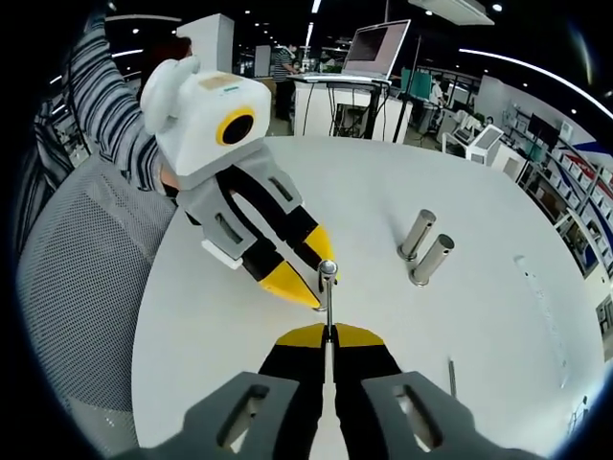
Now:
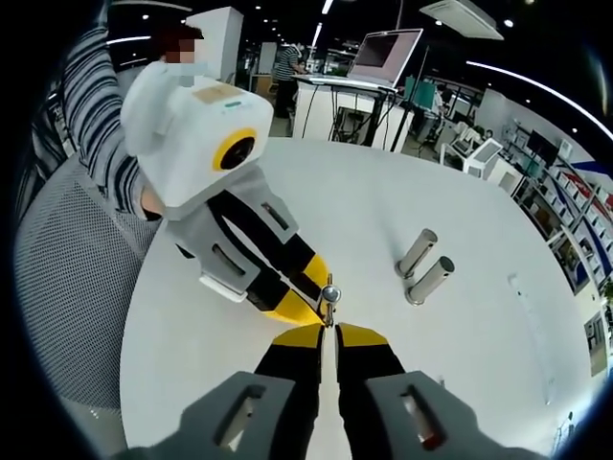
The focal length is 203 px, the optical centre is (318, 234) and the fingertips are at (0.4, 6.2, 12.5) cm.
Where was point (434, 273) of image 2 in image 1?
[434, 251]
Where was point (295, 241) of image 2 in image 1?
[298, 212]
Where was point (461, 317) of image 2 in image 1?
[466, 296]
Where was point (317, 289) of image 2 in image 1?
[317, 260]
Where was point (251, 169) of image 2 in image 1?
[258, 148]
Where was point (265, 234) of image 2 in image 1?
[270, 205]
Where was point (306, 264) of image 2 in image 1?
[307, 234]
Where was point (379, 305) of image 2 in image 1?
[383, 286]
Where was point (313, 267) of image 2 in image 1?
[315, 238]
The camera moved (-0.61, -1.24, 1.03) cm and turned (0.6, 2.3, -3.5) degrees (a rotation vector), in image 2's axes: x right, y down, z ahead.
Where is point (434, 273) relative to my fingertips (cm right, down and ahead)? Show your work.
Same point in image 1: (434, 251)
Lens distortion: too large to triangulate
Estimated depth ≈ 16.9 cm
Right of the camera ≈ 11.0 cm
Down from the camera ≈ 3.7 cm
Offset = (right, down, depth) − fingertips = (11.0, 3.7, 16.9) − (0.4, 6.2, 12.5) = (10.6, -2.5, 4.4) cm
Between the fingers? no
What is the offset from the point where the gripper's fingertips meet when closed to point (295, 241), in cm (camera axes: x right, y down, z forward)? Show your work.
Same point in image 1: (298, 212)
Lens distortion: too large to triangulate
Estimated depth ≈ 14.9 cm
Right of the camera = (x − centre x) × depth / focal length = (295 − 318) × 14.9 / 203 = -1.7 cm
Down from the camera = (y − centre y) × depth / focal length = (241 − 234) × 14.9 / 203 = 0.5 cm
Offset = (right, down, depth) − fingertips = (-1.7, 0.5, 14.9) − (0.4, 6.2, 12.5) = (-2.1, -5.7, 2.4) cm
Between the fingers? no
